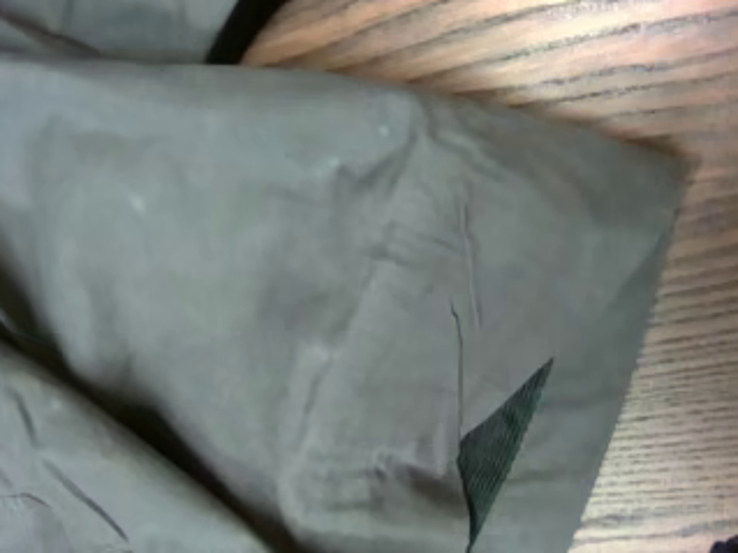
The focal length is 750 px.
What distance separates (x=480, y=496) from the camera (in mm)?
236

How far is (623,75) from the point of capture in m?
0.192

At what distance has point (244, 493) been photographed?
0.260 metres

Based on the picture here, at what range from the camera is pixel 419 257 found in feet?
0.714

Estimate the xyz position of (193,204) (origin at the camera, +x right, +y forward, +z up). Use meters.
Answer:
(-0.055, 0.235, 0.022)

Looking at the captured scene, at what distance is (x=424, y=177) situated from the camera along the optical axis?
210 millimetres

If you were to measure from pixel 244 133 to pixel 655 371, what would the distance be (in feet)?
0.444

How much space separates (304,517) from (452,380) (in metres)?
0.073

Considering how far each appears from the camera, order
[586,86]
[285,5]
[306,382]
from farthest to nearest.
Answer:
[306,382] > [285,5] > [586,86]

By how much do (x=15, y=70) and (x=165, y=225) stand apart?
6.8cm

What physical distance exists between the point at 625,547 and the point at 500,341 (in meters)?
0.078

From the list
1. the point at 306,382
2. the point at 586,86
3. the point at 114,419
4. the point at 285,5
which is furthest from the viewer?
the point at 114,419

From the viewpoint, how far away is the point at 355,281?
229 millimetres

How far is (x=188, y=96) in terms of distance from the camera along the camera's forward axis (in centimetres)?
22.0

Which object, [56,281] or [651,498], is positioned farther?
[56,281]

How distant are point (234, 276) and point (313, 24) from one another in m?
0.081

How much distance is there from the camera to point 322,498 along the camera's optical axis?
0.811ft

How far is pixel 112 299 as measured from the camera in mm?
255

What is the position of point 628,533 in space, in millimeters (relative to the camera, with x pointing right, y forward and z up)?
(79, 228, -79)

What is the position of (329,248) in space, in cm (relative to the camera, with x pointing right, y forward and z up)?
(-1.2, 22.9, 0.8)

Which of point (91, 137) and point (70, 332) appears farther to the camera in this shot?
point (70, 332)

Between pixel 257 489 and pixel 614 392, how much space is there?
0.124 meters

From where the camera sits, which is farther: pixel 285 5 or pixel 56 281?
pixel 56 281
